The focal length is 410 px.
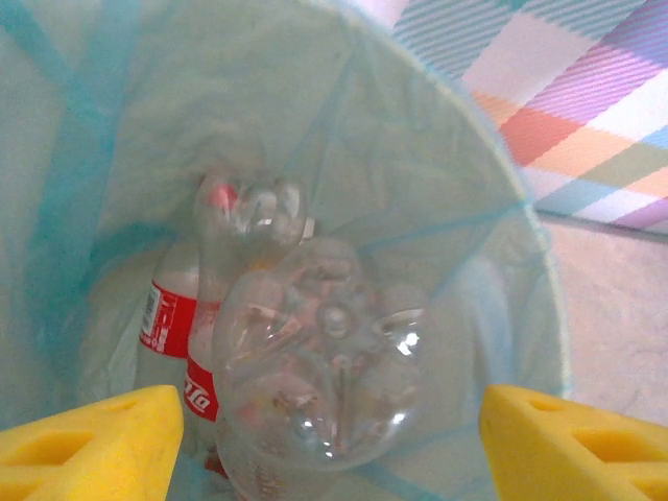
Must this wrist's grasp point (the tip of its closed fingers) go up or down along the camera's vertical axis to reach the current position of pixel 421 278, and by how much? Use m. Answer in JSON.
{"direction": "up", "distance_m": 0.020}

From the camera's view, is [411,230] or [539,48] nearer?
[411,230]

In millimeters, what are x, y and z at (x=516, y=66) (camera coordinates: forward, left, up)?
(380, -176, 174)

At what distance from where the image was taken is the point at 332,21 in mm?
187

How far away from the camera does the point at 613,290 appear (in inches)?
24.59

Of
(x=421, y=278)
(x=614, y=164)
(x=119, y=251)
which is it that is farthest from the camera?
(x=614, y=164)

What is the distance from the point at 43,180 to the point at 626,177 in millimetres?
667

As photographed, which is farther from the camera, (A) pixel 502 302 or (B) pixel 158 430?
(A) pixel 502 302

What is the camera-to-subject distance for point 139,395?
0.273ft

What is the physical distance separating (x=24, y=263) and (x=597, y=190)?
679mm

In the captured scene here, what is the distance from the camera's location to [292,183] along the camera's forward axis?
0.292 m

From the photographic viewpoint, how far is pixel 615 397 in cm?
55.6

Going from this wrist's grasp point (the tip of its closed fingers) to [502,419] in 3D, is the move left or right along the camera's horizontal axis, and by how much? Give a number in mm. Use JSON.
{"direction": "right", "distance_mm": 35}

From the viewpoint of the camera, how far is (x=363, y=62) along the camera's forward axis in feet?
0.656

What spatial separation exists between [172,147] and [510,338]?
22.3cm

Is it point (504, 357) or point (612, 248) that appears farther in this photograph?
point (612, 248)

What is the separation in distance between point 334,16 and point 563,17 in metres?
0.254

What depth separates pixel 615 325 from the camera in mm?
602

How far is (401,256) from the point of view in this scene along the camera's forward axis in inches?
10.01

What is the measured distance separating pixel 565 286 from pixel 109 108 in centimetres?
61.2

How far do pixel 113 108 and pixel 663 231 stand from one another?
0.879 metres

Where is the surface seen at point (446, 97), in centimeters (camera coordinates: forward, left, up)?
(19.4, -5.6, 7.3)

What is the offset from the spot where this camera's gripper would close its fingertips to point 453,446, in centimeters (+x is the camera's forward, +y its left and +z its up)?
(9.9, -5.8, -5.7)

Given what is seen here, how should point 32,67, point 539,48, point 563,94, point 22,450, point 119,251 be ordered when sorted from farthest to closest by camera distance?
point 563,94 → point 539,48 → point 119,251 → point 32,67 → point 22,450

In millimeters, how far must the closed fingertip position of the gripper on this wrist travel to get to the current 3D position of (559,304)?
124

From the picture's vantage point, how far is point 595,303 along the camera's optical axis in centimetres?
60.3

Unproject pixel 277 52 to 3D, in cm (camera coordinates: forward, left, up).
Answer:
(20.4, 2.6, 10.0)
